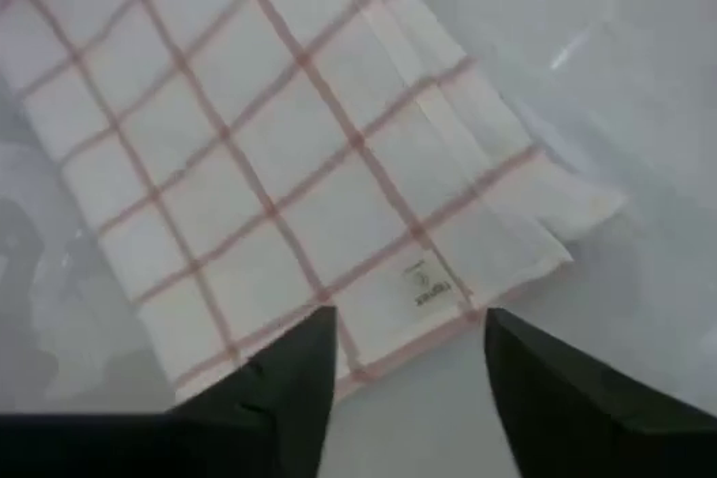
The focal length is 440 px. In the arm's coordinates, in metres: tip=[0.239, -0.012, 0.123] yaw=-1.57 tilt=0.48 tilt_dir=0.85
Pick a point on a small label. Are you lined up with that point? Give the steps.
Small label: at (433, 294)
Spot straight below the gripper: (485, 270)
Offset right in the picture ≈ -0.028 m
Offset up in the picture ≈ -0.014 m
Picture right, in the arm's axes = (cos(yaw), sin(yaw)) = (cos(-1.57), sin(-1.57)) = (0.001, -1.000)
Picture up, in the arm's axes = (-sin(yaw), cos(yaw)) = (1.000, 0.001)
Move = offset right × picture right + offset up × picture up = -0.028 × (0.001, -1.000) + (-0.014) × (1.000, 0.001) = (-0.014, 0.028) m
New position = tip + move = (0.239, -0.012) + (-0.014, 0.028) = (0.225, 0.016) m
Length of the move = √((-0.014)² + 0.028²) = 0.031 m
Lined up (within 0.02 m)? 0.031 ≥ 0.02, so no
